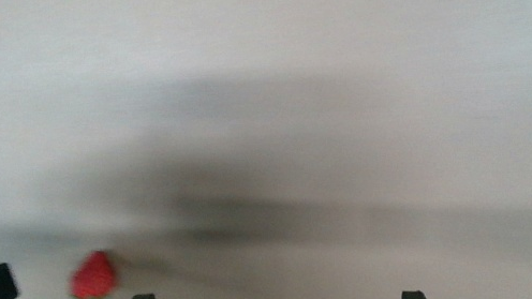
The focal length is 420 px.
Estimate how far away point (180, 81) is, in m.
0.28
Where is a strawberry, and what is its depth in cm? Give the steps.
Location: (93, 280)
Opposite edges: (76, 297), (110, 262)
Span in the image = sqrt((110 - 76)^2 + (297 - 262)^2) = 49 px
Physical span ≈ 3.4 cm
Distance = focal length * physical span / span in the image = 420 * 3.4 / 49 = 29.1 cm
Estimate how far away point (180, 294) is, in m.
0.31
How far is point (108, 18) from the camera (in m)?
0.28
